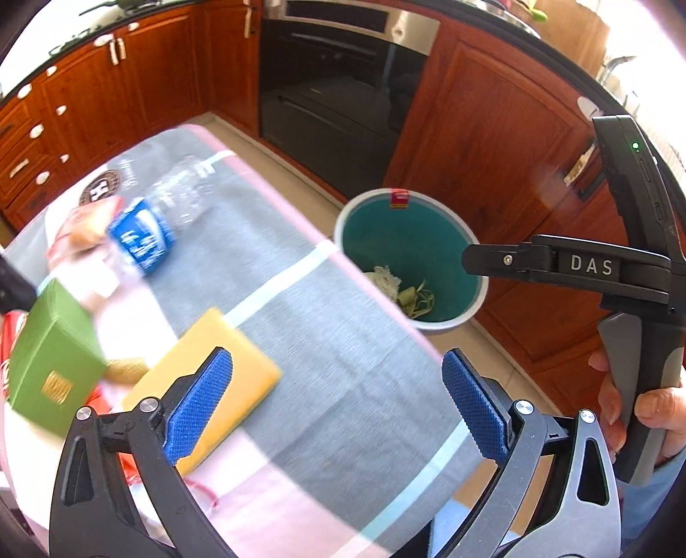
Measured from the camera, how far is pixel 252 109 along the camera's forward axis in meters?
0.864

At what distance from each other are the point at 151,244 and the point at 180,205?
0.145 feet

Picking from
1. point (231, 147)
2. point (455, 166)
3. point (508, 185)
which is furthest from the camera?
point (231, 147)

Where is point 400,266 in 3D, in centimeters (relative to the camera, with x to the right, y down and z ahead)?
(13.6, -2.7, 54.3)

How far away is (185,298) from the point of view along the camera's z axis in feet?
0.695

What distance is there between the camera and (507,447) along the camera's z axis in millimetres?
53

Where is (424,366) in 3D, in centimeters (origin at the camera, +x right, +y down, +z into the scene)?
(7.8, 7.7, 21.3)

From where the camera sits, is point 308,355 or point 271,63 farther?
point 271,63

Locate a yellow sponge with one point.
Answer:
(240, 369)

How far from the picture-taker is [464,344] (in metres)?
0.760

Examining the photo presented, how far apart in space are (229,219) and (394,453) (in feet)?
0.892

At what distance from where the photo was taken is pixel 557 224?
382 mm

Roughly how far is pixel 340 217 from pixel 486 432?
1.048 ft

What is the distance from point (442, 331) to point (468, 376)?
229mm

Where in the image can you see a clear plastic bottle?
(159, 223)

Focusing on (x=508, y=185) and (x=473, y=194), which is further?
(x=473, y=194)

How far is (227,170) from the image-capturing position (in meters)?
0.296

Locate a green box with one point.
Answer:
(52,361)

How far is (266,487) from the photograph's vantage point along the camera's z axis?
14.7 centimetres

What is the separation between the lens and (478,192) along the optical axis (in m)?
0.491
